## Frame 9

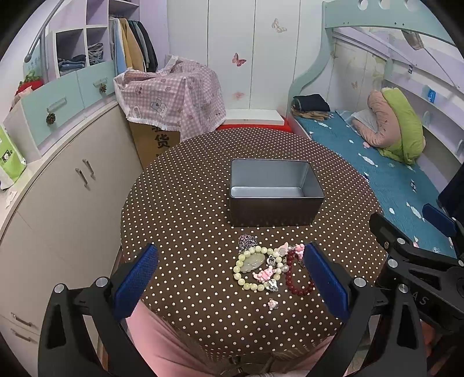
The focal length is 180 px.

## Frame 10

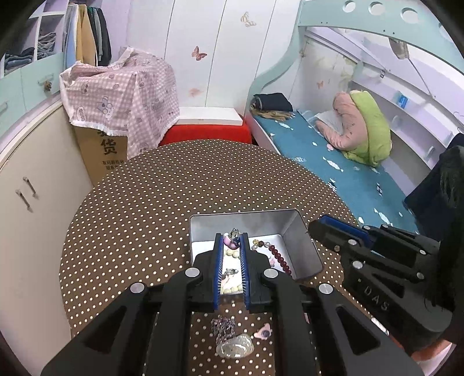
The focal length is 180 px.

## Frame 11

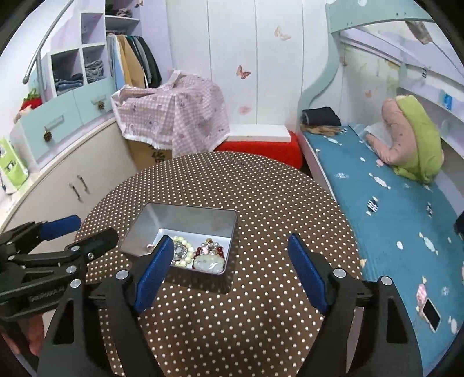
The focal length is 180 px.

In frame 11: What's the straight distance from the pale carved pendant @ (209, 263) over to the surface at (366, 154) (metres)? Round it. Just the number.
1.37
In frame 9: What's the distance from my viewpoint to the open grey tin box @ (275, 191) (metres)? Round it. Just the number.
0.35
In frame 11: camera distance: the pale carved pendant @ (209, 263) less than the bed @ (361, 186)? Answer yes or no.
Yes
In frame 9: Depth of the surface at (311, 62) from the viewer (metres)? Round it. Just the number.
1.25
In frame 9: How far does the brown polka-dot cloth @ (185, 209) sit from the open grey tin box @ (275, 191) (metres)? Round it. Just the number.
0.17
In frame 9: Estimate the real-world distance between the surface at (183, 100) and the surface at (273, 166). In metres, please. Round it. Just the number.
0.79
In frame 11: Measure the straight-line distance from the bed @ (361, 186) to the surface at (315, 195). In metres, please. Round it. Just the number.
0.71
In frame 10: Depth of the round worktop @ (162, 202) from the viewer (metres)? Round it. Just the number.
0.29
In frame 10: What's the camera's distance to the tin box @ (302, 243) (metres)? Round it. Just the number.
0.22
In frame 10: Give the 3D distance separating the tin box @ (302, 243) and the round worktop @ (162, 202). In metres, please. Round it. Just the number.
0.23
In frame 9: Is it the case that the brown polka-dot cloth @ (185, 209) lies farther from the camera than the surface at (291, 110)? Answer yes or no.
No
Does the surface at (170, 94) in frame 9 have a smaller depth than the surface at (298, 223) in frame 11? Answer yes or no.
No
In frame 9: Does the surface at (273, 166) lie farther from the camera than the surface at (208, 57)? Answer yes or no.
No
